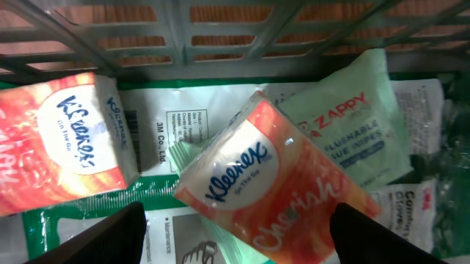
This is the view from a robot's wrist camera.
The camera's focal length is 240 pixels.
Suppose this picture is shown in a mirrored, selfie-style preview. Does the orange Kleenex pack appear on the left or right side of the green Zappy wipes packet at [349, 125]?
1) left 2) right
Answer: 2
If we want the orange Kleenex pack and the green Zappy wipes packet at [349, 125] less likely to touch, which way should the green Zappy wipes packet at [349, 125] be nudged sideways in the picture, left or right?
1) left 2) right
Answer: 2
